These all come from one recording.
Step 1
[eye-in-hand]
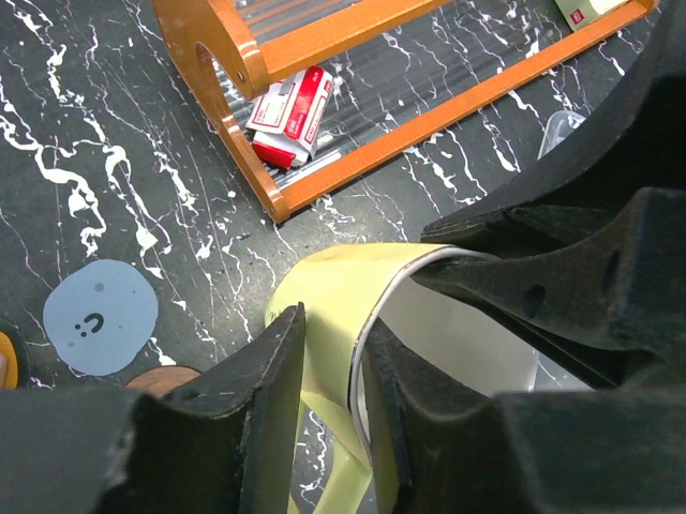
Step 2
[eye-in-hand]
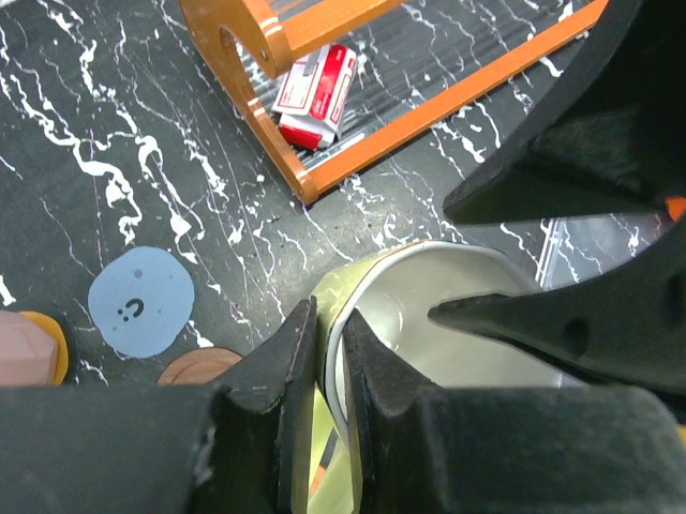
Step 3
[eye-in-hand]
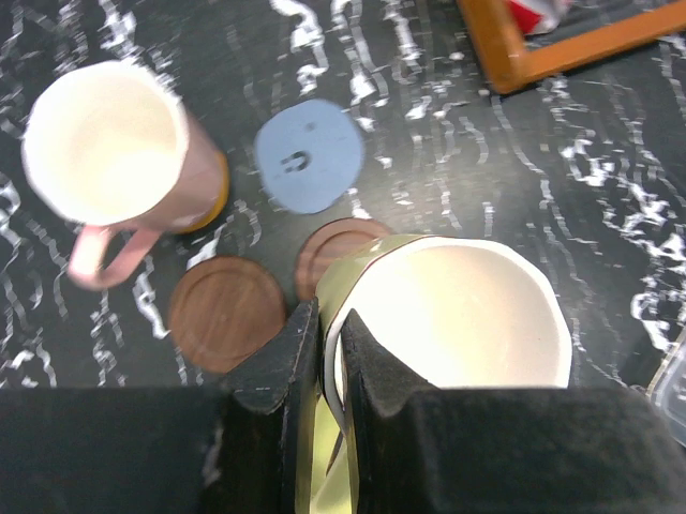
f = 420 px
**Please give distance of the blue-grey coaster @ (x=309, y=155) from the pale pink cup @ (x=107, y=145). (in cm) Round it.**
14 cm

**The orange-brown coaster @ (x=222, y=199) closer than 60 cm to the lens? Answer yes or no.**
yes

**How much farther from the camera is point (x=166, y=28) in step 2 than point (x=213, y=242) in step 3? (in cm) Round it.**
5 cm

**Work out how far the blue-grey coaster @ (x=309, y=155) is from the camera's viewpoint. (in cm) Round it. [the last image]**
33 cm

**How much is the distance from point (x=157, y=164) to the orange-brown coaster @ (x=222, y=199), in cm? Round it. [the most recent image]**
9 cm

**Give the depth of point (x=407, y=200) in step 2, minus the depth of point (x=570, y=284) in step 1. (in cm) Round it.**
30 cm

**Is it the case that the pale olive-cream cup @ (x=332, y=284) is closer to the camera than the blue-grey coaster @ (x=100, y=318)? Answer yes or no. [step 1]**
yes

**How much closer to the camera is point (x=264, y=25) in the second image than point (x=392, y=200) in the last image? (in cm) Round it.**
13 cm

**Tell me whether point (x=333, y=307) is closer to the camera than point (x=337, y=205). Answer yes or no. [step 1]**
yes

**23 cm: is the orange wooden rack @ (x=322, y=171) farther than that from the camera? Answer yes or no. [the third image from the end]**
yes

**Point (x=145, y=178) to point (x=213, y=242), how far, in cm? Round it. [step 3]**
10 cm

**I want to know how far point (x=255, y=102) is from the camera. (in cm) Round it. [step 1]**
38 cm

